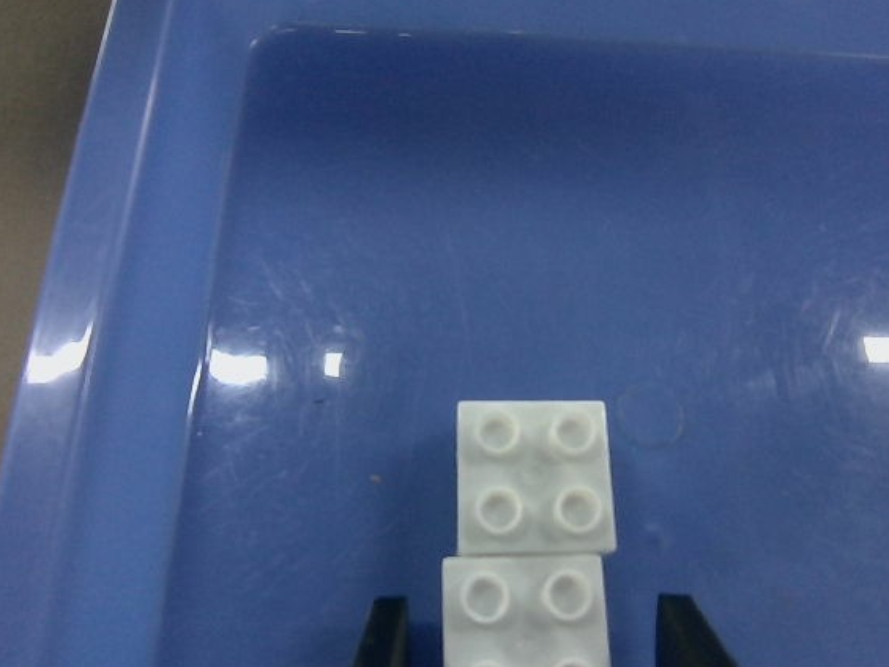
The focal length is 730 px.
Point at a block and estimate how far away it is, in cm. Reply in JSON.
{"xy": [525, 617], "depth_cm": 13.9}
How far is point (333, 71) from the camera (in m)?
0.206
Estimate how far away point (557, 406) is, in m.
0.154
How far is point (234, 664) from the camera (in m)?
0.152
